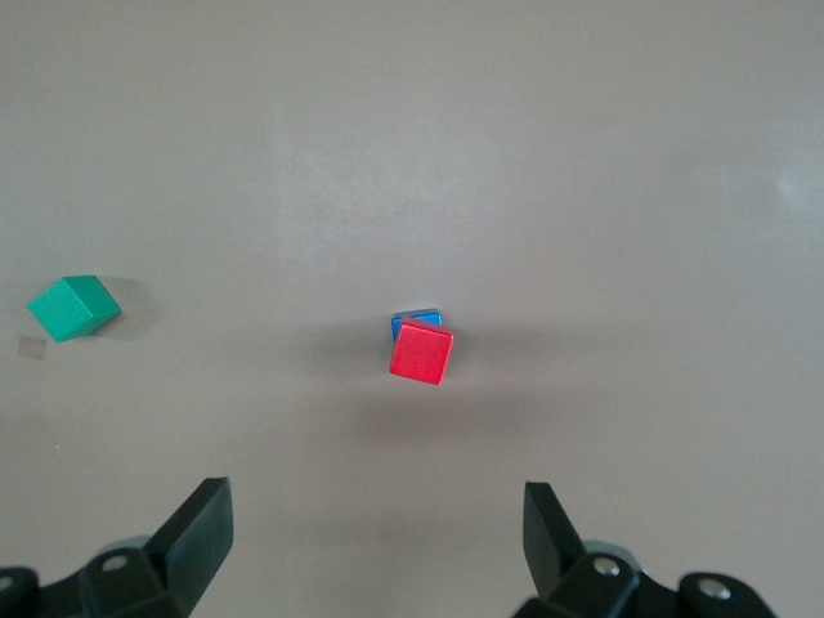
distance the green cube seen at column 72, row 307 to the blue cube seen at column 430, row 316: 36 cm
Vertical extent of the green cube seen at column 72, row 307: 5 cm
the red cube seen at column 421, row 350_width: 5 cm
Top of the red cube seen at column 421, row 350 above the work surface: 10 cm
